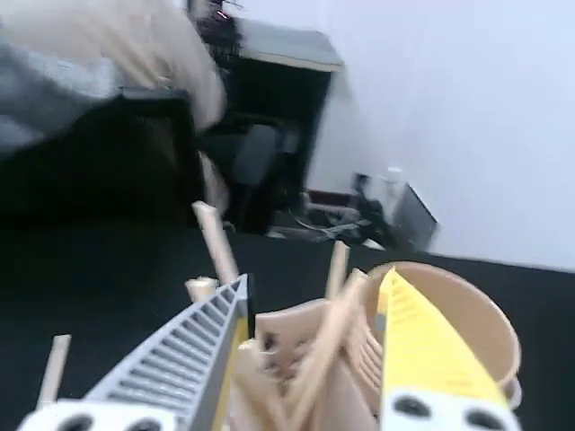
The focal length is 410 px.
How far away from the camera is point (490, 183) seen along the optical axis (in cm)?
104.6

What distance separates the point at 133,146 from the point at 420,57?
121.7cm

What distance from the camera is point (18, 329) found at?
1.159 ft

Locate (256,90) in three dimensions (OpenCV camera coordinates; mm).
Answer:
(-78, -444, 1508)

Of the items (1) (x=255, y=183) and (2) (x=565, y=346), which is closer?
(2) (x=565, y=346)

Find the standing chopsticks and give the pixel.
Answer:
(315, 359)

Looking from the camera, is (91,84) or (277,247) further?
(277,247)

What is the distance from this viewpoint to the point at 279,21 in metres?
1.515

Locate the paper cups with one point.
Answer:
(477, 333)

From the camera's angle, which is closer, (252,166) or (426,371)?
(426,371)

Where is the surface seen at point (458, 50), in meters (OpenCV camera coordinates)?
(0.524, -0.463, 1.188)

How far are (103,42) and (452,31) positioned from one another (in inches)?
43.36

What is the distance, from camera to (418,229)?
1.386 meters

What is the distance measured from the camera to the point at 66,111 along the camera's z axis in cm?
37.7

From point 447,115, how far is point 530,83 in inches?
12.54

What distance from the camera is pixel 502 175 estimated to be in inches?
39.44

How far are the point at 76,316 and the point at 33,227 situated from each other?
14.4cm

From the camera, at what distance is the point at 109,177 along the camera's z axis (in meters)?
0.485

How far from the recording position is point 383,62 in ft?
4.943
